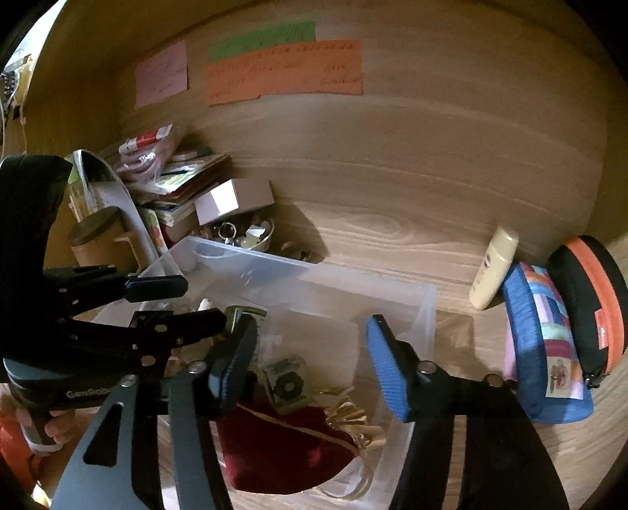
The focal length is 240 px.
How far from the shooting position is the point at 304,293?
223mm

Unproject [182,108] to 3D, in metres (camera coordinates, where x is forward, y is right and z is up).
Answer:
(0.268, -0.189, 0.223)

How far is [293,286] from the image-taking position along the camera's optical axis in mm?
222

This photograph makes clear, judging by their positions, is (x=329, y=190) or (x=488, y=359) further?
(x=329, y=190)

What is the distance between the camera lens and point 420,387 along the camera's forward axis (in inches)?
2.67

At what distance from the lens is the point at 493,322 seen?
0.217 metres

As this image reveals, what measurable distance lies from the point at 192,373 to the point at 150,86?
1.422 feet

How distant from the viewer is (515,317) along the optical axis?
166 mm

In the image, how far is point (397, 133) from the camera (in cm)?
21.1

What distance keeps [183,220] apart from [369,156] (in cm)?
23.0

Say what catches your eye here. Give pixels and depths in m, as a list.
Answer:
- dark red cloth pouch (283,451): 0.091 m

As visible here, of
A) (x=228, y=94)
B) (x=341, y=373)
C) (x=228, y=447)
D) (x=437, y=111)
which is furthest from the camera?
(x=228, y=94)

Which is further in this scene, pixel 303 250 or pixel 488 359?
pixel 303 250

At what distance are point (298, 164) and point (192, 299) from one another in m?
0.206

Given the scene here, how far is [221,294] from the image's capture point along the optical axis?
27.7 cm

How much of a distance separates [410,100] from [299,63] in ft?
0.402

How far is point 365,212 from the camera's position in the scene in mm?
276

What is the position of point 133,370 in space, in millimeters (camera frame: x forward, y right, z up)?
(72, -73, -46)
